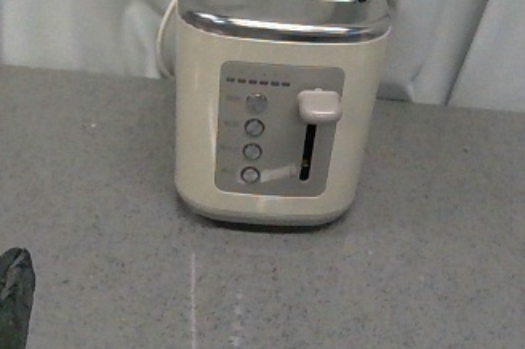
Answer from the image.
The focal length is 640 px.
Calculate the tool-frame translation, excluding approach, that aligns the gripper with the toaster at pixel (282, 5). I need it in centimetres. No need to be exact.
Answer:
The gripper should go 2 centimetres to the right and 6 centimetres down.
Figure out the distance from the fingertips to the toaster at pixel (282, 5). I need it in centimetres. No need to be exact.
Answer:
About 35 centimetres straight-line.
